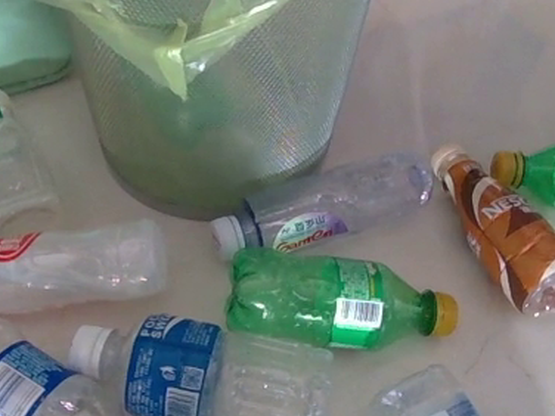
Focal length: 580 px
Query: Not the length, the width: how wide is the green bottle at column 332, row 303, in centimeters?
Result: ~5.6cm
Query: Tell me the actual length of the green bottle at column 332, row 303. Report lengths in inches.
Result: ~6.2in
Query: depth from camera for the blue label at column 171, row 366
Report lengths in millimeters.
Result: ~333mm
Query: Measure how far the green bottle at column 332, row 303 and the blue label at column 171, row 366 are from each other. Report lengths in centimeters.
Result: ~11.0cm
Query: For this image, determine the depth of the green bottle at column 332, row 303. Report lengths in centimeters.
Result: ~37.5cm
